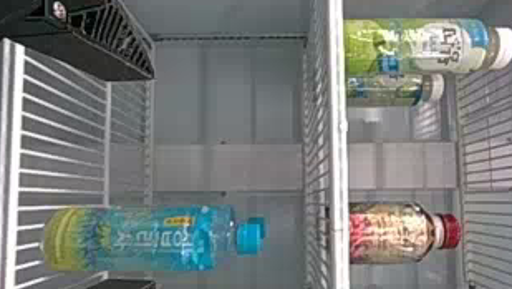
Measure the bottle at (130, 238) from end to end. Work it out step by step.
Actual span ≈ 20.9 cm
Endpoints: (43, 238), (262, 238)
Span in pixels = 262 - 43 = 219 px
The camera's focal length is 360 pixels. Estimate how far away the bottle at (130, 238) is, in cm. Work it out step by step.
Depth = focal length × actual span / span in pixels = 360 × 20.9 / 219 = 34.4 cm
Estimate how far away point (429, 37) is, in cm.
34.0
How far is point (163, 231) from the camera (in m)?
0.343
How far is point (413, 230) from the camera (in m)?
0.359
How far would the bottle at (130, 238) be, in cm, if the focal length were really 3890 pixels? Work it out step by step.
Depth = focal length × actual span / span in pixels = 3890 × 20.9 / 219 = 371.2 cm
